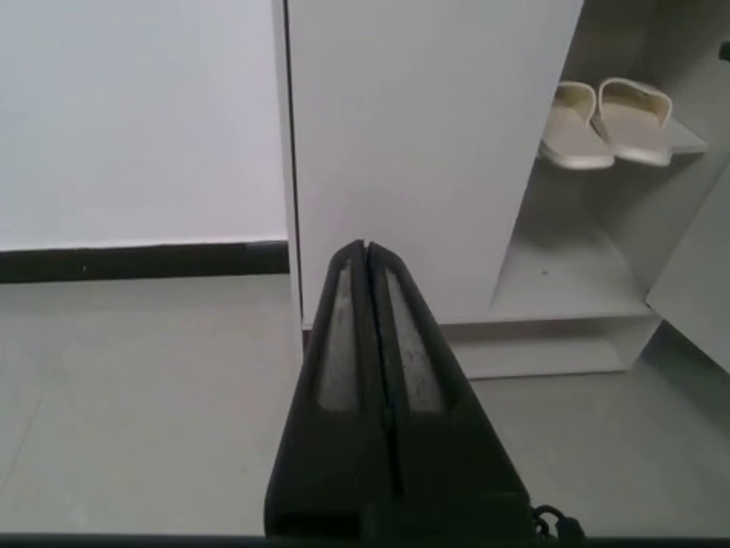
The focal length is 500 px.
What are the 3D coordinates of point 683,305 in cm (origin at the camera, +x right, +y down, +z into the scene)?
(31.9, 3.2, 52.2)

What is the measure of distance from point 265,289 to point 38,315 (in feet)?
1.016

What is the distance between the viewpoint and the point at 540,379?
2.075ft

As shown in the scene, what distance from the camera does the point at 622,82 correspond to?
0.498 meters

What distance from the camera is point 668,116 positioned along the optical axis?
0.489m

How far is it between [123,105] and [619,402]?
0.683 m

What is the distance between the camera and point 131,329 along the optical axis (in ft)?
2.080

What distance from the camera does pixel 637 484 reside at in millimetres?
544

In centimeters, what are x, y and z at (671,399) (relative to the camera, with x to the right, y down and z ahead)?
(36.8, 15.2, 62.4)

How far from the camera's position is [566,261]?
605 millimetres

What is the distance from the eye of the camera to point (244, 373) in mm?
598

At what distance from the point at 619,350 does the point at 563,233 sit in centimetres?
16.1

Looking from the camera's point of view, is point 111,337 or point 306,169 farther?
point 111,337

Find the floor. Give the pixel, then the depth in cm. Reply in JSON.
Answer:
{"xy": [69, 411], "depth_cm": 54.5}

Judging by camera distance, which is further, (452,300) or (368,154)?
(452,300)

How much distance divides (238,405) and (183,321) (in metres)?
0.154

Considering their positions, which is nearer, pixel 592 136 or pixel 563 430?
pixel 592 136

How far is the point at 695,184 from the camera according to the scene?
0.502m
